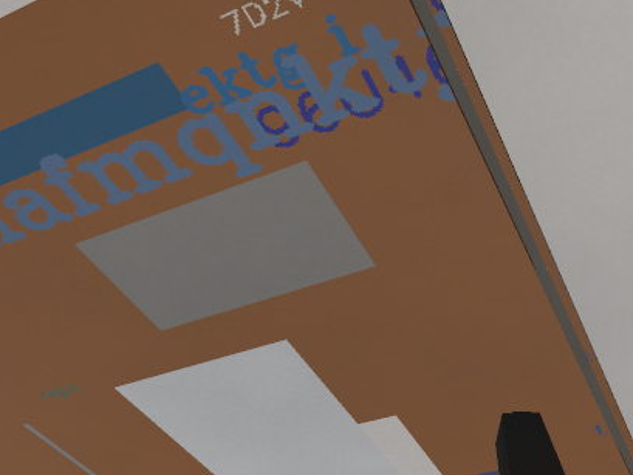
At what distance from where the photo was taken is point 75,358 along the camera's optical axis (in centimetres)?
13.4

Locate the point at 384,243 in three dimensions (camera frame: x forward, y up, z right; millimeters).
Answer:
(111, -1, 9)

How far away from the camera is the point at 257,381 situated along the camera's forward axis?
0.135m

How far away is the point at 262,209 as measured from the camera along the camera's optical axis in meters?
0.109

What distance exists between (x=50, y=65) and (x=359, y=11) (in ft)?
0.115

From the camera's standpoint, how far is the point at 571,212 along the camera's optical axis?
12.7 cm

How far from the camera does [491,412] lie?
0.448 ft

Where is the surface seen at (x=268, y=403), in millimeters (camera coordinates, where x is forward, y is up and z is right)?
(139, -28, -8)

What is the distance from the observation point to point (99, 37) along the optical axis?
93mm

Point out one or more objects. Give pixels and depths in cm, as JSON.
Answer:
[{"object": "book", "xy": [214, 279], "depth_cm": 11.9}]

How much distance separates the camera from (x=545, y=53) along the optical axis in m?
0.109

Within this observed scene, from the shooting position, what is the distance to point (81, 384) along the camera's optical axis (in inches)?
5.48
